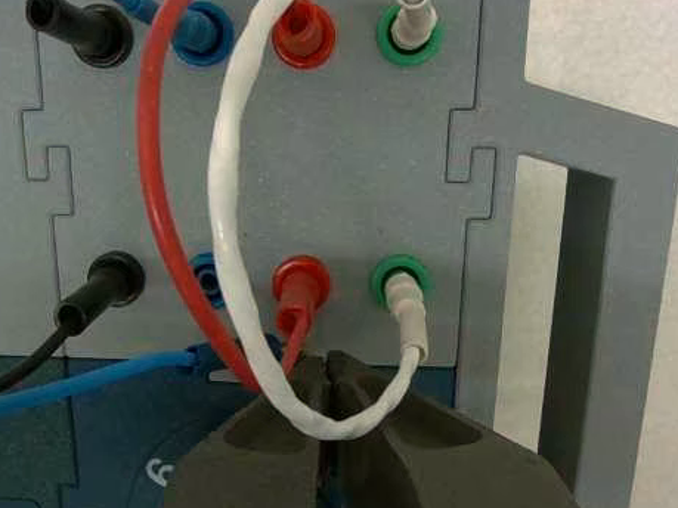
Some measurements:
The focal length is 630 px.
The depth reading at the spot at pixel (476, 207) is 14.8 centimetres.
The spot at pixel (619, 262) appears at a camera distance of 15.1 centimetres.
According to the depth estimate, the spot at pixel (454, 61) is 14.1 centimetres from the camera.
